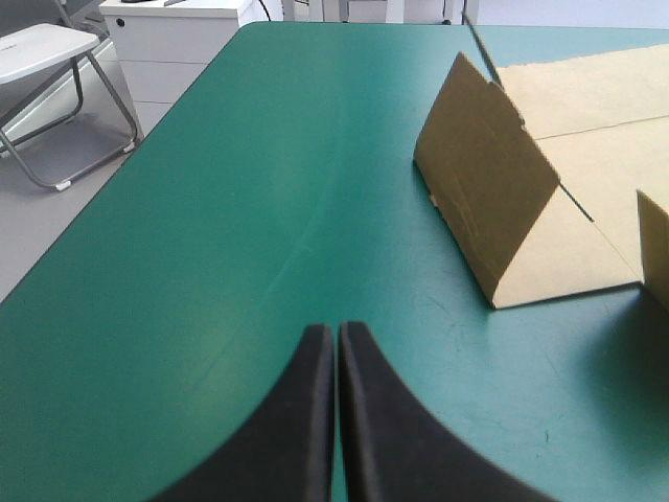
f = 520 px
the point at column 117, row 192 observed depth (cm): 45.3
distance from camera to the point at column 134, row 402 (cm): 30.1
the point at column 179, row 155 z-depth (cm): 49.5
the point at column 469, row 297 depth from viewpoint (cm): 34.6
the point at column 572, row 243 range from camera (cm): 38.0
